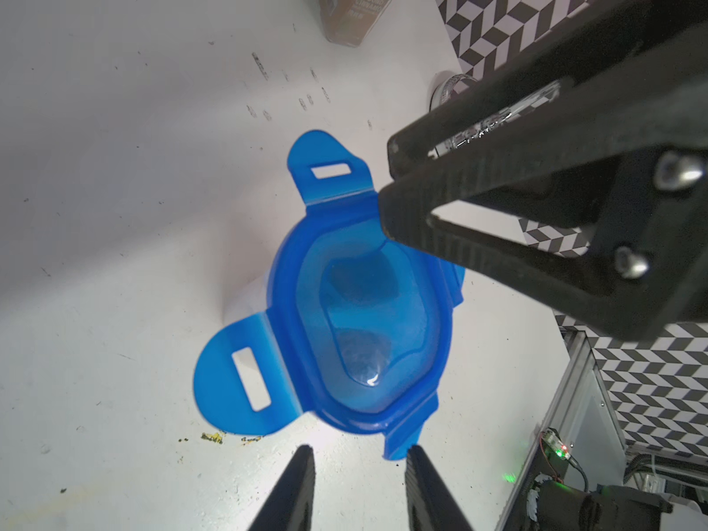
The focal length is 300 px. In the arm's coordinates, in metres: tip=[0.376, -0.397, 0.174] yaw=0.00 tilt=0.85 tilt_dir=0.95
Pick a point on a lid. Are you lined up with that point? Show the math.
Lid: pixel (360, 321)
Spot straight below the gripper: (233, 392)
Gap right in the image ~ 0.013 m
Gap up in the image ~ 0.040 m
Image right, in the arm's axes = (cos(yaw), sin(yaw)) = (cos(0.00), sin(0.00)) = (1.000, 0.000)
Image up, in the arm's axes = (-sin(yaw), cos(yaw)) = (0.000, 1.000)
Move = gap right * image right + gap up * image up = 0.013 * (1.000, 0.000) + 0.040 * (0.000, 1.000) = (0.013, 0.040) m
Target = tip + move = (0.376, -0.397) + (0.013, 0.040) = (0.389, -0.357) m
Distance to move = sqrt(0.013**2 + 0.040**2) = 0.042 m
Lined up (within 0.02 m)? 0.042 >= 0.02, so no
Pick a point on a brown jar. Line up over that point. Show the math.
Brown jar: pixel (351, 19)
Spot straight below the gripper: (233, 392)
Gap right in the image ~ 0.075 m
Gap up in the image ~ 0.315 m
Image right, in the arm's axes = (cos(yaw), sin(yaw)) = (cos(0.00), sin(0.00)) = (1.000, 0.000)
Image up, in the arm's axes = (-sin(yaw), cos(yaw)) = (0.000, 1.000)
Move = gap right * image right + gap up * image up = 0.075 * (1.000, 0.000) + 0.315 * (0.000, 1.000) = (0.075, 0.315) m
Target = tip + move = (0.376, -0.397) + (0.075, 0.315) = (0.451, -0.082) m
Distance to move = sqrt(0.075**2 + 0.315**2) = 0.324 m
Lined up to begin with (within 0.02 m)? 0.324 >= 0.02, so no
